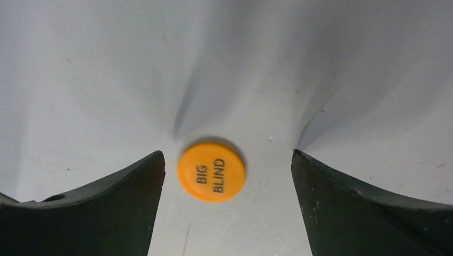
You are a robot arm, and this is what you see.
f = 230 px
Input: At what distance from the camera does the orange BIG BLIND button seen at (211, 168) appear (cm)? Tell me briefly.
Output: 16.1 cm, roughly.
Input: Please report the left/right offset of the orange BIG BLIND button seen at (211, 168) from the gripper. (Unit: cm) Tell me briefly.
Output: From here, 1.1 cm to the left.
